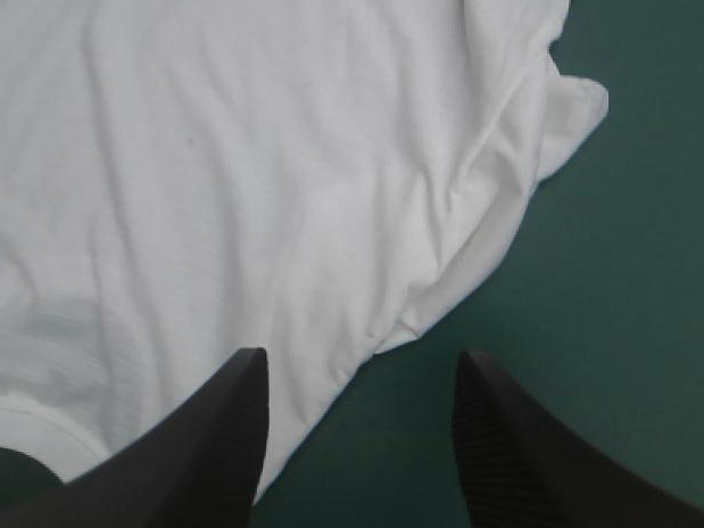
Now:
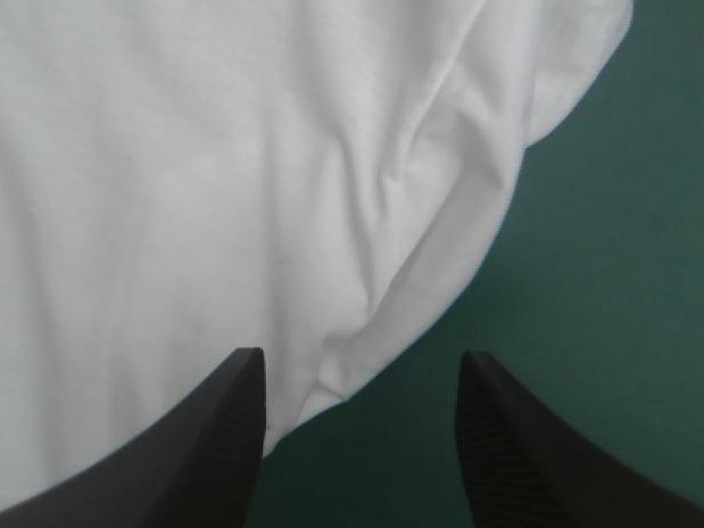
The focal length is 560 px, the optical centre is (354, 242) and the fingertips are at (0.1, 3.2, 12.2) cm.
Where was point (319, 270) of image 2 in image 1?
[407, 246]
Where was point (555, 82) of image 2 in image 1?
[557, 140]
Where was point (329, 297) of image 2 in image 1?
[413, 263]
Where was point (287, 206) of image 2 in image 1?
[389, 210]
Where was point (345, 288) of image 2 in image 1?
[423, 258]
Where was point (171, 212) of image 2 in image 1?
[319, 213]
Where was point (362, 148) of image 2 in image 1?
[437, 176]
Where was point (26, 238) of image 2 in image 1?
[230, 229]
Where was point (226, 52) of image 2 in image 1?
[357, 126]
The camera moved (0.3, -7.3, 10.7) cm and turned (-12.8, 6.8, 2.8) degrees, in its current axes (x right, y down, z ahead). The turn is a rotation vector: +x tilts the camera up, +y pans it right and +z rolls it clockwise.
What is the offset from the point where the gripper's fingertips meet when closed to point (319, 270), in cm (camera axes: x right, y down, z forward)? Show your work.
Match in image 1: (407, 246)
Lens distortion: small
With the camera's turn undone = (407, 246) rotated by (12.8, -6.8, -2.8) degrees = (338, 118)
Disparity in y = 118 - 270 = -152 px
Pixels from centre = 118 - 242 = -124 px
Depth = (focal length * move down - pixels from centre * move ahead) / disparity = (560 * (-7.3) - (-124) * 10.7) / (-152) = (-4088 - (-1326.8)) / (-152) = -2761.2 / (-152) = 18.2 cm
Right of the camera = (x - centre x) * depth / focal length = (319 - 354) * 18.2 / 560 = -1.1 cm
Down from the camera = (y - centre y) * depth / focal length = (270 - 242) * 18.2 / 560 = 0.9 cm
From the fingertips = (right, down, depth) - fingertips = (-1.1, 0.9, 18.2) - (0.1, 3.2, 12.2) = (-1.2, -2.3, 6.0) cm
If I closed now, would that point be between the fingertips? no
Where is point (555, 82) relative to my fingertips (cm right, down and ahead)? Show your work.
Match in image 1: (557, 140)
Lens distortion: small
With the camera's turn undone = (557, 140) rotated by (12.8, -6.8, -2.8) degrees = (487, 0)
Disparity in y = 0 - 82 = -82 px
Pixels from centre = 0 - 242 = -242 px
Depth = (focal length * move down - pixels from centre * move ahead) / disparity = (560 * (-7.3) - (-242) * 10.7) / (-82) = (-4088 - (-2589.4)) / (-82) = -1498.6 / (-82) = 18.3 cm
Right of the camera = (x - centre x) * depth / focal length = (555 - 354) * 18.3 / 560 = 6.6 cm
Down from the camera = (y - centre y) * depth / focal length = (82 - 242) * 18.3 / 560 = -5.2 cm
From the fingertips = (right, down, depth) - fingertips = (6.6, -5.2, 18.3) - (0.1, 3.2, 12.2) = (6.5, -8.4, 6.1) cm
If I closed now, would that point be between the fingertips? no
